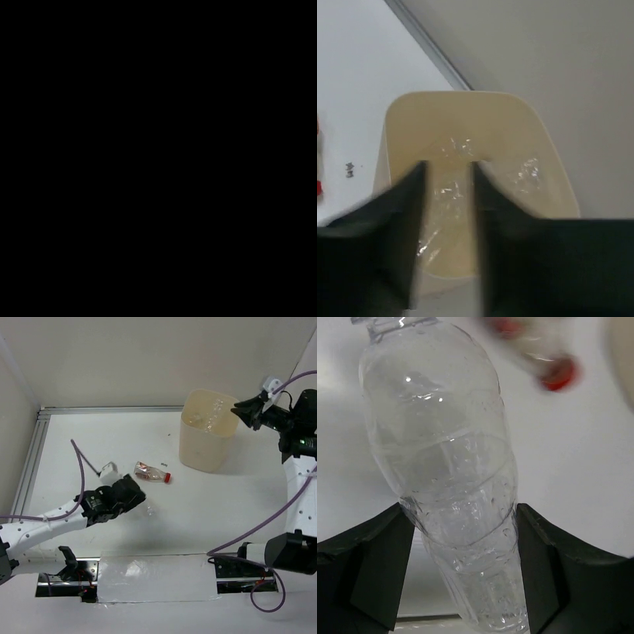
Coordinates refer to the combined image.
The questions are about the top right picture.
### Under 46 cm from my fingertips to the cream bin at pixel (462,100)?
Yes

